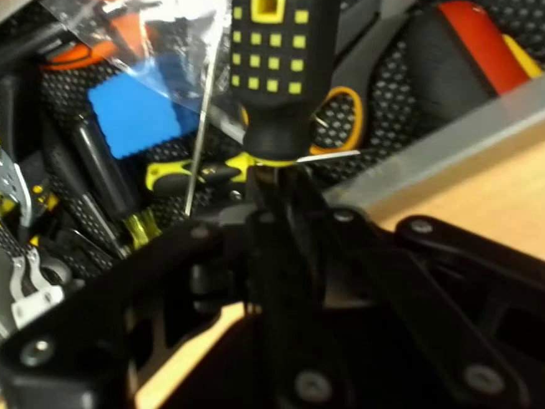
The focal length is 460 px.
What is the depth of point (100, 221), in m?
0.331
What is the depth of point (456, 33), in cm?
21.8
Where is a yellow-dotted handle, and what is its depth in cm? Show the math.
Position in the image: (285, 60)
Opposite edges: (230, 57), (332, 65)
Apparent size = √((332 − 230)² + (65 − 57)²) = 102 px
Actual size ≈ 3.1 cm
Distance from the camera = focal length × actual size / apparent size = 460 × 3.1 / 102 = 14.0 cm
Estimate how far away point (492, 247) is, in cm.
11.2
